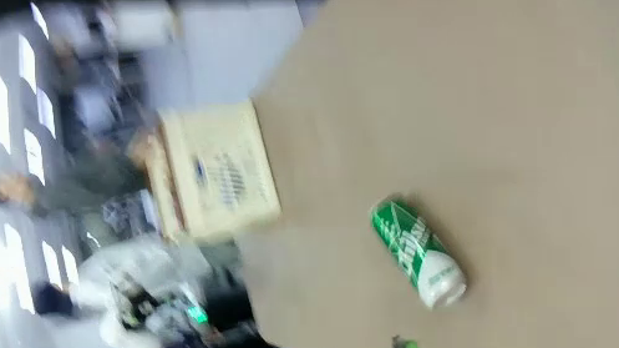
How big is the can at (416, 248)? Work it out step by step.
True span: about 14.0 cm
Edges: (383, 199), (453, 302)
Apparent span = sqrt((453 - 383)^2 + (302 - 199)^2) = 125 px
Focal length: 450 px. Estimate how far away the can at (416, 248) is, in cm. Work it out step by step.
Distance = focal length * true span / apparent span = 450 * 14.0 / 125 = 50.4 cm
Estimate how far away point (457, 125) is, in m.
0.413
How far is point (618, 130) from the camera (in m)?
0.252
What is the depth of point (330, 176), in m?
0.683
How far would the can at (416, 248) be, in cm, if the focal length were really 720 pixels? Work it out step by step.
Distance = focal length * true span / apparent span = 720 * 14.0 / 125 = 80.6 cm
